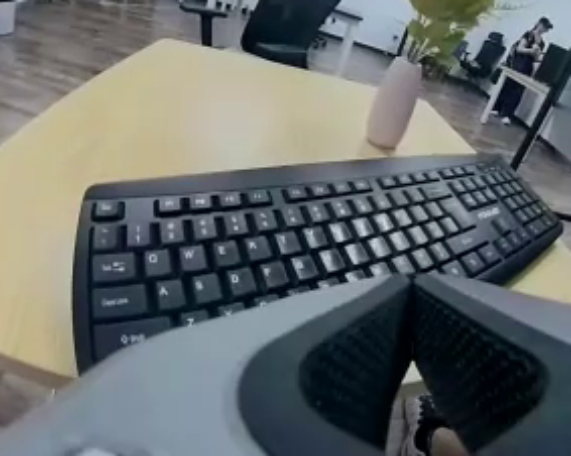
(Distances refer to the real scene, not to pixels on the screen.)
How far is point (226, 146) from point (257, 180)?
13.4 cm

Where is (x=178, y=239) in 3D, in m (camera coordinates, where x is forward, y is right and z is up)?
(0.212, -0.068, -0.009)

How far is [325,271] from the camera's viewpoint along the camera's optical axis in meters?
0.21

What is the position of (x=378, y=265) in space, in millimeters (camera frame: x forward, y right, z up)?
(223, 65, -29)

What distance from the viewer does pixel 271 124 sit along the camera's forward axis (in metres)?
0.43

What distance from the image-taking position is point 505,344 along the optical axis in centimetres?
6.3

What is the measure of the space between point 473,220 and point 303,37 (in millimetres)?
1410

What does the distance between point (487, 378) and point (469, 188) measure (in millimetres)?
279

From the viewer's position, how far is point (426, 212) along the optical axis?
10.46 inches

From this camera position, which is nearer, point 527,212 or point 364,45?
point 527,212

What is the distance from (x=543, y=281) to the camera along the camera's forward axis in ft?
0.84

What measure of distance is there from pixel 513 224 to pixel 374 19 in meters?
5.17

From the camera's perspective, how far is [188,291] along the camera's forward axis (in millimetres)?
193

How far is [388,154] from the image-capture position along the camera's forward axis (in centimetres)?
41.0

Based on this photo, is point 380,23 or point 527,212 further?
point 380,23

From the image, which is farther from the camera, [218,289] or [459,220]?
[459,220]

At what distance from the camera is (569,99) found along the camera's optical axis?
64.4cm

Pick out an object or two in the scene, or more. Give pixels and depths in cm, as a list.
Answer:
- keyboard (297,239): 23.0 cm
